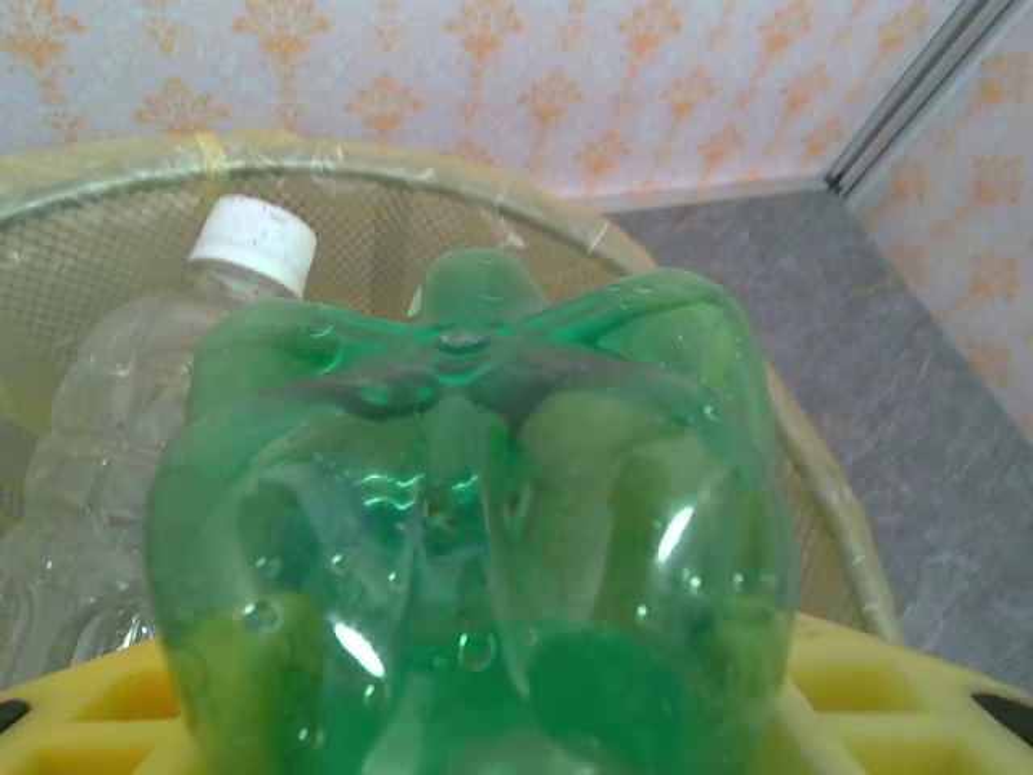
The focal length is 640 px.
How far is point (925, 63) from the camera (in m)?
0.64
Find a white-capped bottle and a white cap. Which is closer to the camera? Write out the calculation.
White-capped bottle: pixel (73, 590), depth: about 13.6 cm
White cap: pixel (252, 234), depth: about 17.3 cm
Comparison: 13.6 < 17.3
Closer: white-capped bottle
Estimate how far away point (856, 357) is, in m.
0.59
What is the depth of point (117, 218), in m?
0.17
